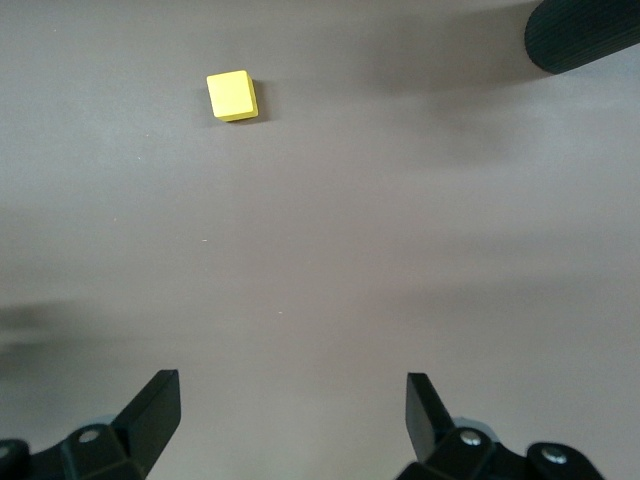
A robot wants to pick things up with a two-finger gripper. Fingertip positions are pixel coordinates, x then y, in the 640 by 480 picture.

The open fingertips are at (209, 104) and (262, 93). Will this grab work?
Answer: Yes

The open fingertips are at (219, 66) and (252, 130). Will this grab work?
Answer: Yes

